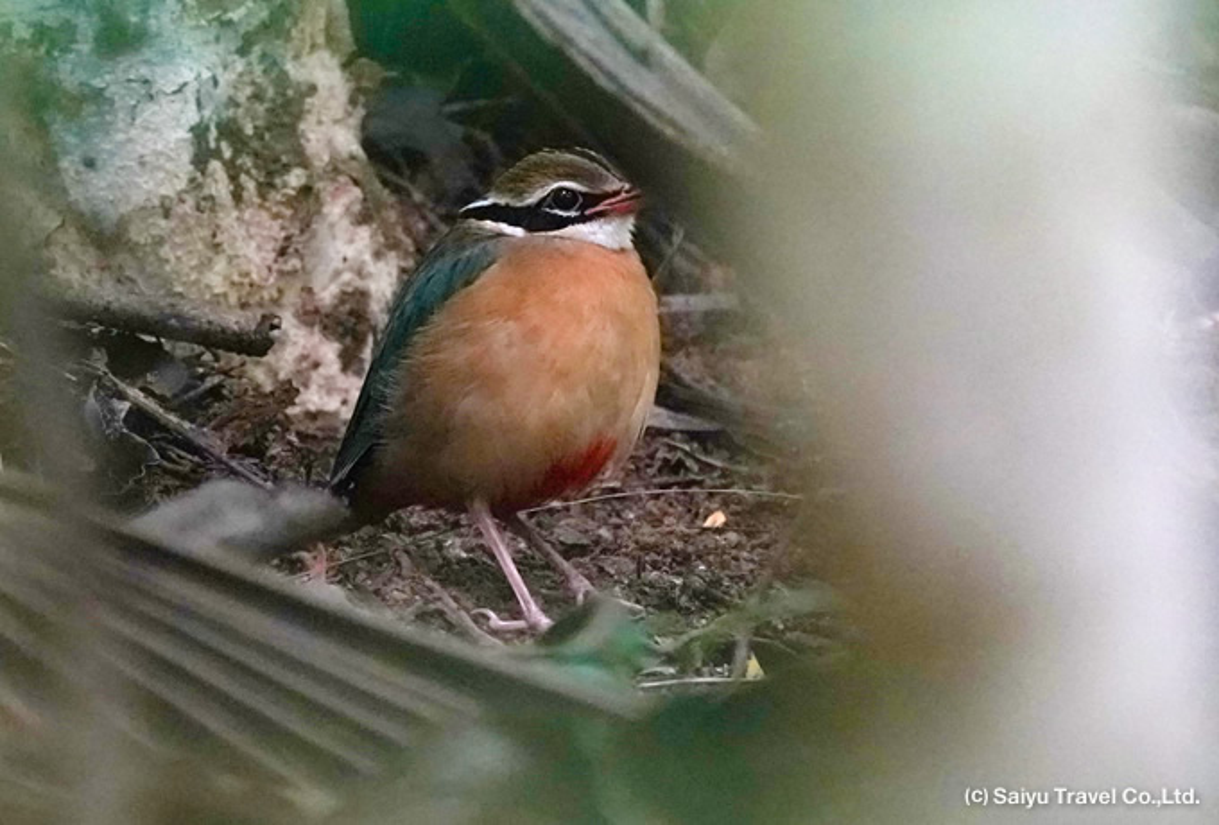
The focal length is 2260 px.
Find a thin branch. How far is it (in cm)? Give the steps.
Location: (665, 492)
Endpoints: (522, 510), (802, 495)
Span in the image = √((802 - 522)² + (510 - 495)²) = 280 px
True span ≈ 7.2 cm
Depth = focal length · true span / span in the image = 2260 · 7.2 / 280 = 58.1 cm
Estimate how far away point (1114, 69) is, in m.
0.276
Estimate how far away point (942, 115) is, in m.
0.273
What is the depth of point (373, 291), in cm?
59.8
